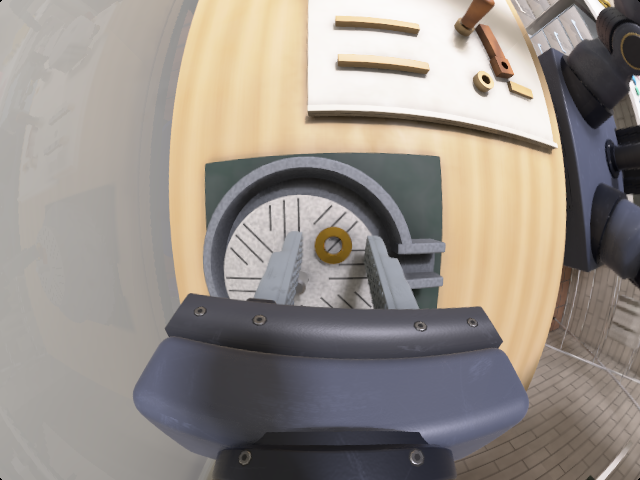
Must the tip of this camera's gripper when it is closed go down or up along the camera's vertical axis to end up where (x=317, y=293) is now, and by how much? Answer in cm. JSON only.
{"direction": "down", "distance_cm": 3.8}

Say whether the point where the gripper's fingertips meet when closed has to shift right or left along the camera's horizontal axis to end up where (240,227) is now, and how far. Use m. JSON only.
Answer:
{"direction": "left", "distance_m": 0.072}

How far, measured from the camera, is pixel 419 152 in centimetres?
24.6

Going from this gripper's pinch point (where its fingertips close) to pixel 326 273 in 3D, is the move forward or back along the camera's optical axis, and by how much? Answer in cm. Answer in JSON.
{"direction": "forward", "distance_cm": 2.1}

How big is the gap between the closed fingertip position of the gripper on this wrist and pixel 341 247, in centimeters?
2.0

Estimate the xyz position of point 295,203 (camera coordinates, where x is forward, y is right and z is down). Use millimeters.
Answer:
(179, -18, -28)

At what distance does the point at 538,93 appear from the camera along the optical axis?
0.216 meters

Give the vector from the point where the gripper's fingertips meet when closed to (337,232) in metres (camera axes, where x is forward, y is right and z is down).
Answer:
(0.012, 0.003, -0.010)

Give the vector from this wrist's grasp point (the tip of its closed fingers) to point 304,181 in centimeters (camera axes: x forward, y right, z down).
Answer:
(6.4, -2.5, -6.1)

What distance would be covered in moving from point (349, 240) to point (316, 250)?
0.025 m

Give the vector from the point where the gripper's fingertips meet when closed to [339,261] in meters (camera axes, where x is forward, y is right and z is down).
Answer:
(0.015, 0.005, 0.012)

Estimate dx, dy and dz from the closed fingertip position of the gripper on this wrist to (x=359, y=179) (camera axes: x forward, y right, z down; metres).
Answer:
(0.039, 0.025, -0.057)

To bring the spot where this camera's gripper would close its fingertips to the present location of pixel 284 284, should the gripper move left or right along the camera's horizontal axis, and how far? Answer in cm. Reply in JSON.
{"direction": "left", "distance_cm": 2.6}

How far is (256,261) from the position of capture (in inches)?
7.28

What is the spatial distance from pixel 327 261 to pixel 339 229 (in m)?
0.025

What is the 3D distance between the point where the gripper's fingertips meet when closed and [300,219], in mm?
36

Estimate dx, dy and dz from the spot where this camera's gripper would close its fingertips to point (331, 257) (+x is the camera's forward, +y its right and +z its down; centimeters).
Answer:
(1.4, -0.1, 0.9)

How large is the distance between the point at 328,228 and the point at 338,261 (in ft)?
0.084

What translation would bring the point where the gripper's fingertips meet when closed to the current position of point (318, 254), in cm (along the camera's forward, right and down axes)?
(1.4, -1.1, 0.6)

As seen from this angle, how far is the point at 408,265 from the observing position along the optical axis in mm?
235
